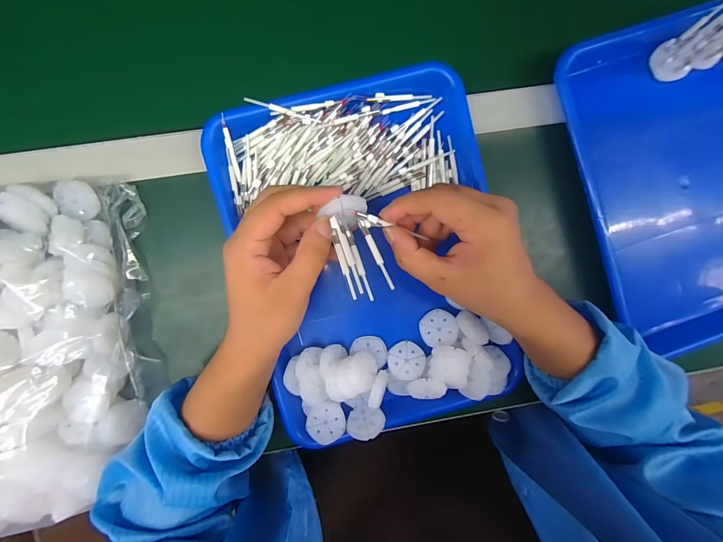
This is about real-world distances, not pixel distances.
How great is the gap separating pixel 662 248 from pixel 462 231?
0.962 ft

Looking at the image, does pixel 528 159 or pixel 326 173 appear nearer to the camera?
pixel 326 173

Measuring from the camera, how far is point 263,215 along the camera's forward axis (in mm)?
239

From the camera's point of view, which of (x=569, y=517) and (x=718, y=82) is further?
(x=718, y=82)

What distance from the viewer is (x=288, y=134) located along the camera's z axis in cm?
31.4

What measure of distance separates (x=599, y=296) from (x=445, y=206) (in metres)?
0.240

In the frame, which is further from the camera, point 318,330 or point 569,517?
point 318,330

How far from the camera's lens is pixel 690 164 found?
1.224 feet

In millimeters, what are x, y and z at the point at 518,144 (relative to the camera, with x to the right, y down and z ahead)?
(167, -135, 359)

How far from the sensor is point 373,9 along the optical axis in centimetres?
68.3

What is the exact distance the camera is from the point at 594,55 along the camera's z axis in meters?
0.336

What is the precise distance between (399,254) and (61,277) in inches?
12.09

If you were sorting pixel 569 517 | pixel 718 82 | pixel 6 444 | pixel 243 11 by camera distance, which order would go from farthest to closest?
pixel 243 11 → pixel 718 82 → pixel 6 444 → pixel 569 517

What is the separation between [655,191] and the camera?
1.197 ft

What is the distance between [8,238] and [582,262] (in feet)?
1.856

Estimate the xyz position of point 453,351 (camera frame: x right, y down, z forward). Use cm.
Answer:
(8.8, 7.7, 32.3)

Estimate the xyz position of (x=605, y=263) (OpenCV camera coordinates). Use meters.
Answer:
(0.250, -0.008, 0.345)

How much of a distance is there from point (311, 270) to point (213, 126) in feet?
0.570

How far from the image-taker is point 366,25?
702mm

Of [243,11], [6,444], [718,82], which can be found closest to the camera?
[6,444]

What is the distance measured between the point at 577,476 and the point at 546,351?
11.0 cm

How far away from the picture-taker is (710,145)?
0.377 metres

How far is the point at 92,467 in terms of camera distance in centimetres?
31.1
